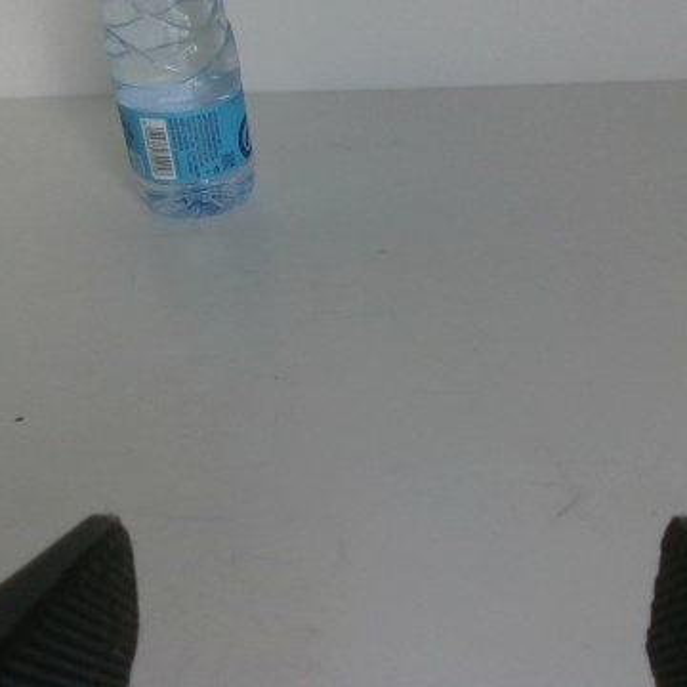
In the pointing direction, the distance still to close between the jaws and the bottle is 13 in.
The bottle is positioned to the gripper's left.
